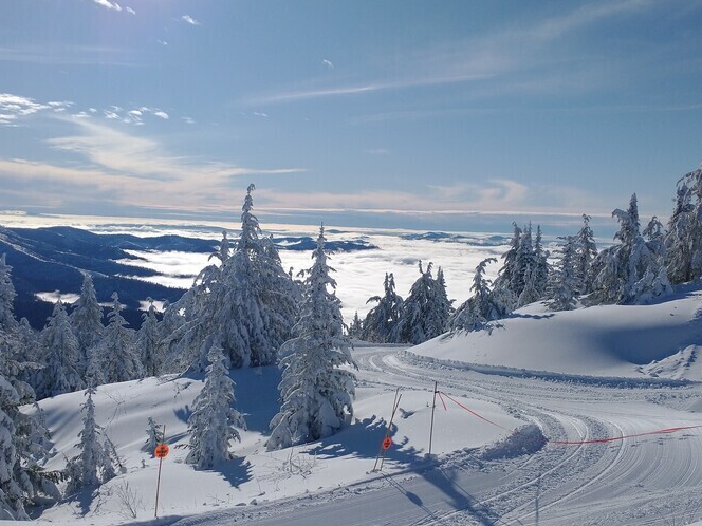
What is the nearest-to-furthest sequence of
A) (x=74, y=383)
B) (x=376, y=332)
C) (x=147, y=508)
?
(x=147, y=508) < (x=74, y=383) < (x=376, y=332)

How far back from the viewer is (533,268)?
50732 mm

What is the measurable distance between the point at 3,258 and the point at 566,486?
38.6 metres

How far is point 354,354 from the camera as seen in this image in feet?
109

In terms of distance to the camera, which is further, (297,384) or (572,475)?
(297,384)

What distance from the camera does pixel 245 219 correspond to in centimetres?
2986

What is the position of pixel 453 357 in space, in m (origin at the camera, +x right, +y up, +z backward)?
(5.43, -5.08, -29.12)

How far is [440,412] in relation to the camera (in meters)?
16.4

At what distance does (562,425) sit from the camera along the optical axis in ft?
52.6

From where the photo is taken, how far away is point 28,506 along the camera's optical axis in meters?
15.1

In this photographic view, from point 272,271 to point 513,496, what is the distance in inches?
886

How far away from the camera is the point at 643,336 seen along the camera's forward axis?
26522mm

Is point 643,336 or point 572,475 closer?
point 572,475

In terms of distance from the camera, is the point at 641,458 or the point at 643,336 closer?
the point at 641,458

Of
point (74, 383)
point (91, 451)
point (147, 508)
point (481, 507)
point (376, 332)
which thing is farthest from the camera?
point (376, 332)

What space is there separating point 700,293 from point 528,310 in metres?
10.1

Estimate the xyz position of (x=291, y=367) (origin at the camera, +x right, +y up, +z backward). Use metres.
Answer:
(-2.07, -3.65, -19.16)

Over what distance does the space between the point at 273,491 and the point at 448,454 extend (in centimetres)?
412

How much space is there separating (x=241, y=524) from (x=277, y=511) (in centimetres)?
75

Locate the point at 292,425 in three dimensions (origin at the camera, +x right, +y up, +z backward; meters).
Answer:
(-1.91, -5.32, -17.84)

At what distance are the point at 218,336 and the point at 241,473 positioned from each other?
16081mm

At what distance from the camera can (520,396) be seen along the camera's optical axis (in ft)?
69.7

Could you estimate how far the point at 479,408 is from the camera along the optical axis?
1702cm
